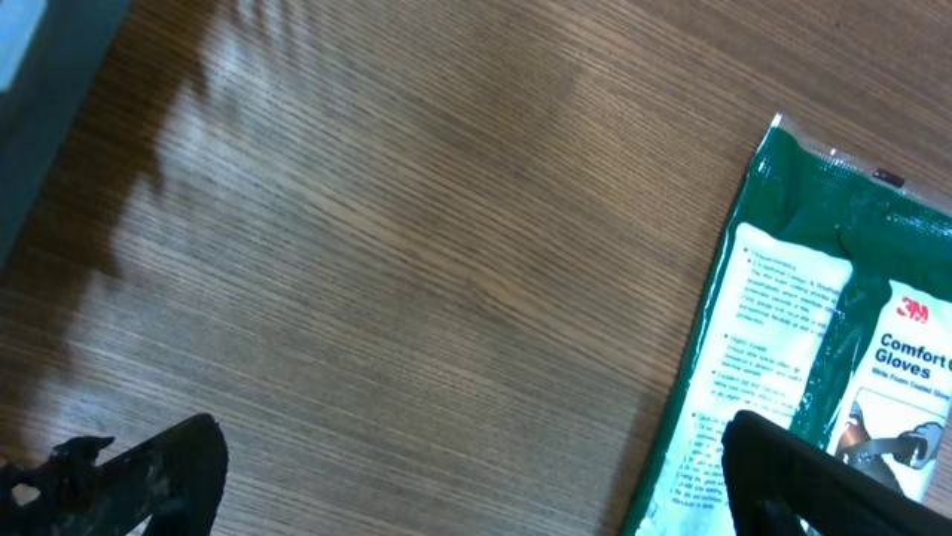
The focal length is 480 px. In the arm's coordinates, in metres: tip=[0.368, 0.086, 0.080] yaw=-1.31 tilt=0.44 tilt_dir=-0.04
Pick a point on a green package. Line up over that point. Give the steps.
Green package: pixel (818, 350)
Going straight down, the gripper lands at: (441, 346)
Error right in the image ≈ 0.159 m
Error up in the image ≈ -0.004 m
Image right, in the arm's axes = (cos(yaw), sin(yaw)) = (cos(-1.31), sin(-1.31)) = (0.258, -0.966)
Image up, in the arm's axes = (-sin(yaw), cos(yaw)) = (0.966, 0.258)
Move = error right × image right + error up × image up = 0.159 × (0.258, -0.966) + (-0.004) × (0.966, 0.258) = (0.037, -0.155) m
New position = tip + move = (0.368, 0.086) + (0.037, -0.155) = (0.405, -0.069) m
Length of the move = √(0.037² + (-0.155)²) = 0.159 m
Lined up already (within 0.02 m)? 0.159 ≥ 0.02, so no
